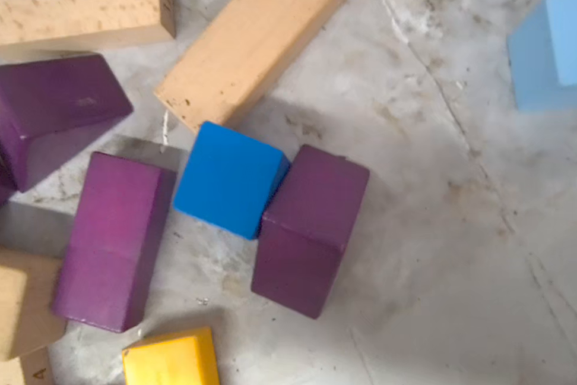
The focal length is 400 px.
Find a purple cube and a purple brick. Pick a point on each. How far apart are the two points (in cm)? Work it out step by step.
Purple cube: at (314, 207), depth ~ 13.6 cm
Purple brick: at (61, 101), depth ~ 15.3 cm
Difference across the image ~ 10.4 cm
Depth difference = 15.3 - 13.6 = 1.7 cm
Distance = sqrt(difference across the image**2 + depth difference**2) = sqrt(10.4**2 + 1.7**2) = 10.5 cm
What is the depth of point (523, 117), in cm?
15.5
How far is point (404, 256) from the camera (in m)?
0.154
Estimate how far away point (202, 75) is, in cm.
15.1
